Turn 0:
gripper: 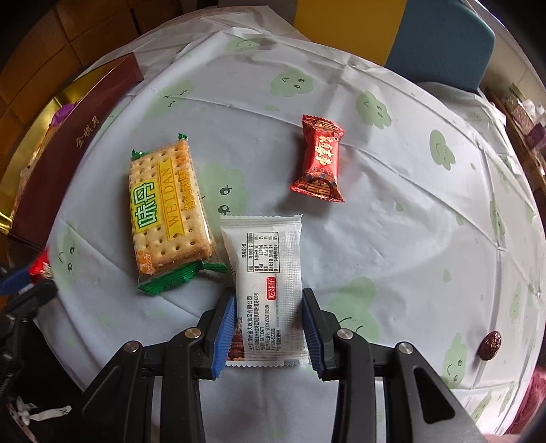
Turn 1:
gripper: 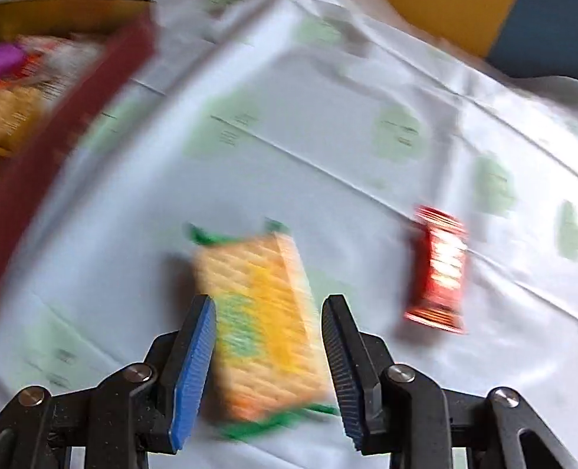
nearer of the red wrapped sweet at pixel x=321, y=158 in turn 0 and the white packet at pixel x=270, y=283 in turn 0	the white packet
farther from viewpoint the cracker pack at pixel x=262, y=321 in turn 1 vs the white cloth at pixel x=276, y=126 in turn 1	the white cloth
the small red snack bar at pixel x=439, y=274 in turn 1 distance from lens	20.0cm
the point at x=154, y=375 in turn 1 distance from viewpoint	7.7cm
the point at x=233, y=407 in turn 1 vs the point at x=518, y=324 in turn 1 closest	the point at x=233, y=407 in turn 1
